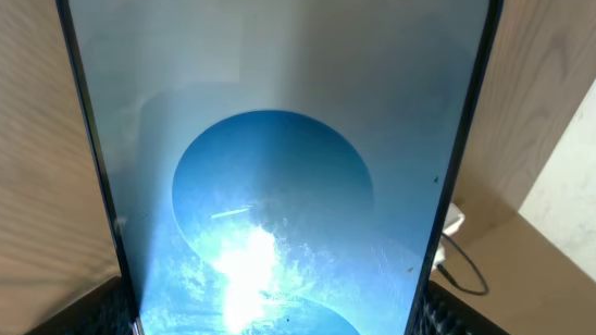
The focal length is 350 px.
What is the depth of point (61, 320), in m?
0.069
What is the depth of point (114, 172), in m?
0.076
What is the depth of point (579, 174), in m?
0.590
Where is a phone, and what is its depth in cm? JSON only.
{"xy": [280, 90], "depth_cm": 6.6}
